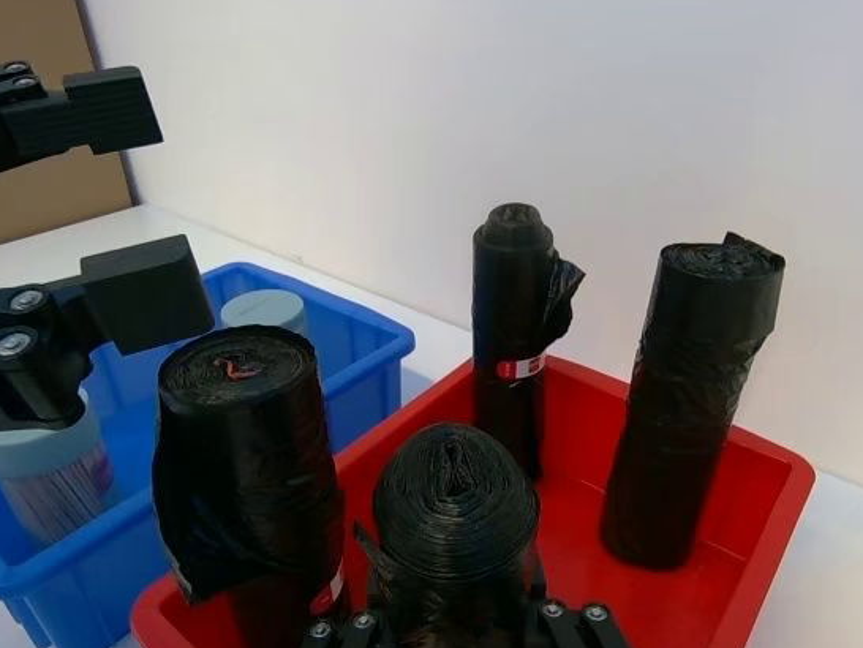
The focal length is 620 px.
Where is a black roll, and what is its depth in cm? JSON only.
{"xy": [715, 301], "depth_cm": 23.6}
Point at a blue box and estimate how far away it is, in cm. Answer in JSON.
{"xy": [71, 591], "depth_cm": 25.4}
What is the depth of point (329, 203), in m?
0.56
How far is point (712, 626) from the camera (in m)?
0.29
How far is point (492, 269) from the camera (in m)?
0.29
